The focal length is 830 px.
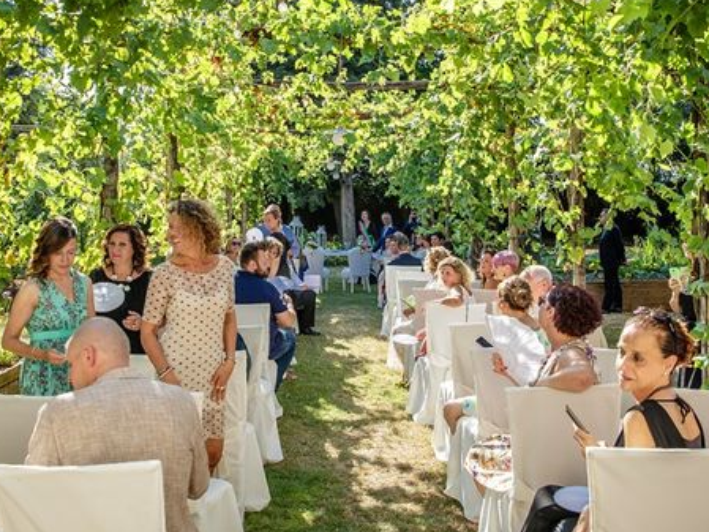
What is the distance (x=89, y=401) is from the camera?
277 centimetres

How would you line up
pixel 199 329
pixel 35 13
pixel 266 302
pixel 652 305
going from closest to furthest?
1. pixel 35 13
2. pixel 199 329
3. pixel 266 302
4. pixel 652 305

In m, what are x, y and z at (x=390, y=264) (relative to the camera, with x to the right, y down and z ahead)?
(0.53, -0.02, 12.15)

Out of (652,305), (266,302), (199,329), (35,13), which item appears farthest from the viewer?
(652,305)

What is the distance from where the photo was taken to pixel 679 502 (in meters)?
2.78

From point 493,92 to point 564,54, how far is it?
126 inches

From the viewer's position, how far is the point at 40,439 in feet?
9.06

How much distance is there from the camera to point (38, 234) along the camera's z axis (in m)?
4.28

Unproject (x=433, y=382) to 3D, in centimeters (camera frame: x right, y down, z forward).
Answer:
(65, 97, 693)

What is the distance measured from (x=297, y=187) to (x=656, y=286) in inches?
621

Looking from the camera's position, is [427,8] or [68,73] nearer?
[68,73]

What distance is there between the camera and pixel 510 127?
27.5 ft

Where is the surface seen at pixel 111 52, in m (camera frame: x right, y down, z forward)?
(-1.14, -1.00, 3.87)

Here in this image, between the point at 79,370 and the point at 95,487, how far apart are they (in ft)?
1.59

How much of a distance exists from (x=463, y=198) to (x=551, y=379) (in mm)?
7749

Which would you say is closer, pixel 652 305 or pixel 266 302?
pixel 266 302

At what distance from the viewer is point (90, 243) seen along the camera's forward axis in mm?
5917

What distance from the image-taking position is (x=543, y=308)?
13.6 ft

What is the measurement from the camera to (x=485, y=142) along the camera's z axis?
853cm

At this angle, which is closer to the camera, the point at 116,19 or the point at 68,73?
the point at 116,19

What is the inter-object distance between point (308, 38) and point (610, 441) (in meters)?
3.83

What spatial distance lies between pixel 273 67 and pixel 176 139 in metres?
17.7

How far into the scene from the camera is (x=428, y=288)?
820 centimetres
